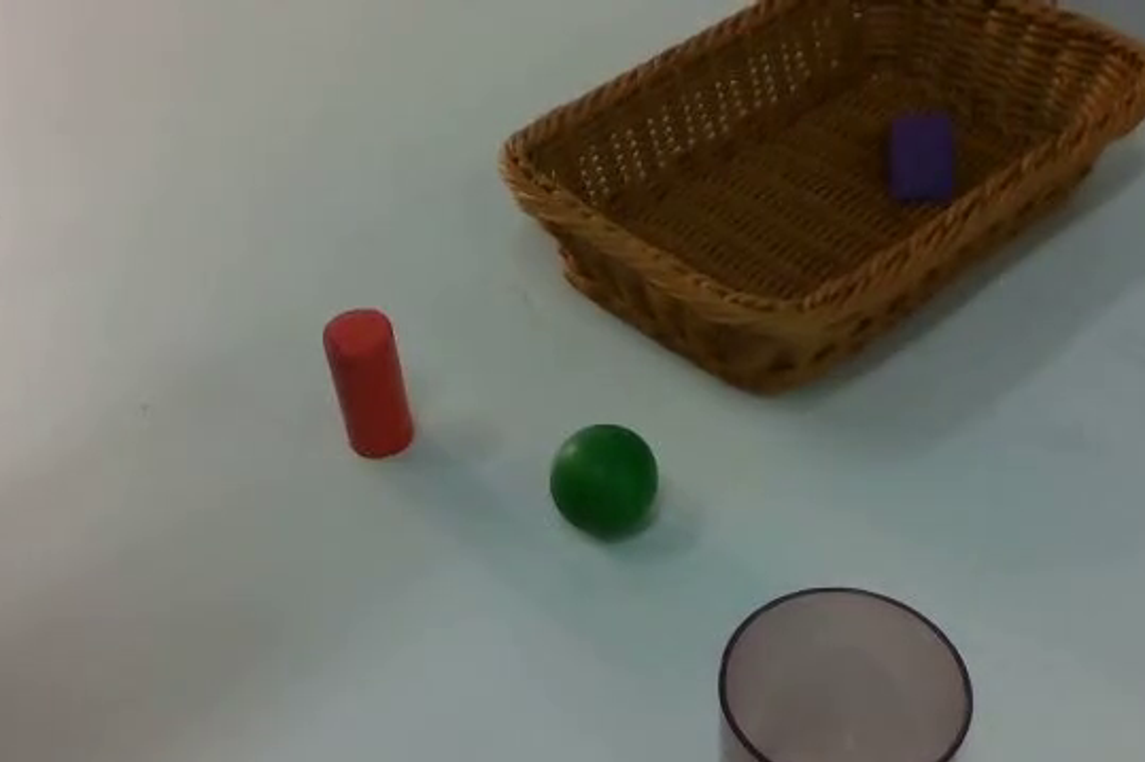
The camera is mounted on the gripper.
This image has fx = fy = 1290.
What width must the gripper clear to close on the block, in mm? 35
Looking at this photo, what's the depth of the basket, in mm? 565
